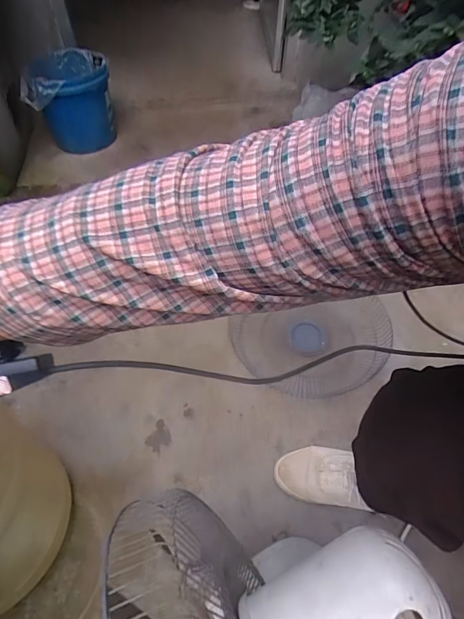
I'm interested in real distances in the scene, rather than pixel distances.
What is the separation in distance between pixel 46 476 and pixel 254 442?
1.229 feet

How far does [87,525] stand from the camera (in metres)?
0.67

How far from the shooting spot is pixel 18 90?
1.28 m

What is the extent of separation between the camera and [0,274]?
0.22m

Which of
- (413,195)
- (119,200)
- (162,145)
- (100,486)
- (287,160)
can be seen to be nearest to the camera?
(413,195)

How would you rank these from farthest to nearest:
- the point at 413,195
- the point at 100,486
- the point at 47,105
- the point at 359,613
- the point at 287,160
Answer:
the point at 47,105
the point at 100,486
the point at 359,613
the point at 287,160
the point at 413,195

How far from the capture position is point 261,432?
77.0cm

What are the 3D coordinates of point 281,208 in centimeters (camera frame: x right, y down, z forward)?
(2.4, -4.9, 19.2)

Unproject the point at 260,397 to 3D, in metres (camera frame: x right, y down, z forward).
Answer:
(0.059, 0.180, 0.815)

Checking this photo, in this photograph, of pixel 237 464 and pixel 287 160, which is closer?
pixel 287 160

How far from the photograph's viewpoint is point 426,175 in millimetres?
164

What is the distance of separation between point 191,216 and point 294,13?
1137 mm

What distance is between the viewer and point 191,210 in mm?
208

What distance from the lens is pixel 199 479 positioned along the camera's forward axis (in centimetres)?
71.1

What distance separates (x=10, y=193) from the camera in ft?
4.26

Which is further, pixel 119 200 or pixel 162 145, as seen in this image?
pixel 162 145

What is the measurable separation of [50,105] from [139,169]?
132.5cm

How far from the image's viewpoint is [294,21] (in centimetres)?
109.3

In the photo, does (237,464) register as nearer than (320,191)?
No

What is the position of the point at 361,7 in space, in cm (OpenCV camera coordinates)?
(30.0, -69.6, 91.5)

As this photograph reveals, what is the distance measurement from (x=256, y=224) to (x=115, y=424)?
69.9 cm

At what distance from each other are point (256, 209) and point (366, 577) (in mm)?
289

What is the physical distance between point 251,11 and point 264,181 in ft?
9.12
